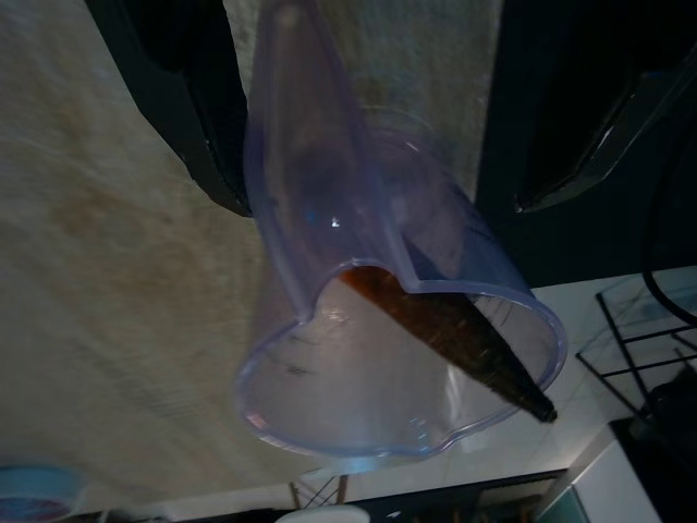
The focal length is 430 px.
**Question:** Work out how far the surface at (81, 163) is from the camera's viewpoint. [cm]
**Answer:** Roughly 18.8 centimeters.

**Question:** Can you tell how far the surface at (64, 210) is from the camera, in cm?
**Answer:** It's about 20.4 centimeters away.

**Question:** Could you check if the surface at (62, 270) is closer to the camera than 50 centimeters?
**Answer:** yes

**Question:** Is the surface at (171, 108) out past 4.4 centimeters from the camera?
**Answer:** yes

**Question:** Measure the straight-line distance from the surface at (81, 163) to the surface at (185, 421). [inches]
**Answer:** Approximately 10.1 inches.

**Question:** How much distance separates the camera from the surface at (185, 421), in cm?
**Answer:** 37.1 centimeters, roughly.

